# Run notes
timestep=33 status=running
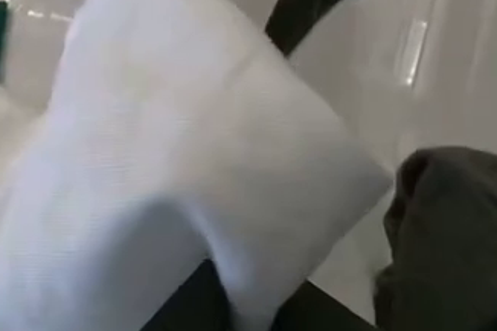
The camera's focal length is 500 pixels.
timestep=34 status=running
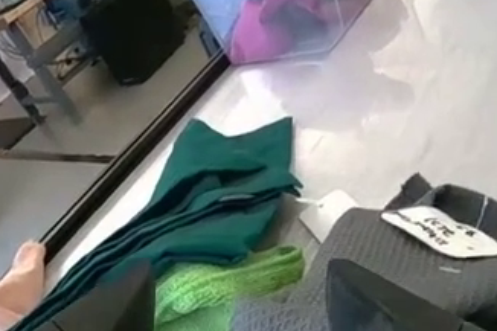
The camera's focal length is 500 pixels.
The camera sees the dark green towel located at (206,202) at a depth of 32 cm.
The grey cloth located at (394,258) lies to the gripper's right.
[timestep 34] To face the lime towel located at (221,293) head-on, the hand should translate 0 cm left and 7 cm down.
